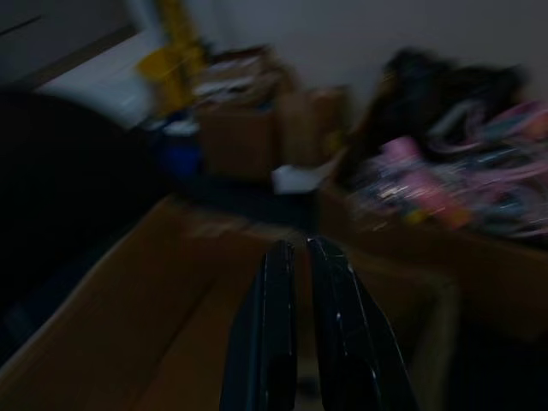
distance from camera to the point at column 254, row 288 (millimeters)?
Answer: 81 mm
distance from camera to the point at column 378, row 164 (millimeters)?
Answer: 657 mm
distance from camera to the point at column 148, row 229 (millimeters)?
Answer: 398 mm
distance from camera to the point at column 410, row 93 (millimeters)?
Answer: 779 mm
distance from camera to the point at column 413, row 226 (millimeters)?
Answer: 615 mm
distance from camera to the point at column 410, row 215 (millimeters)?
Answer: 605 mm
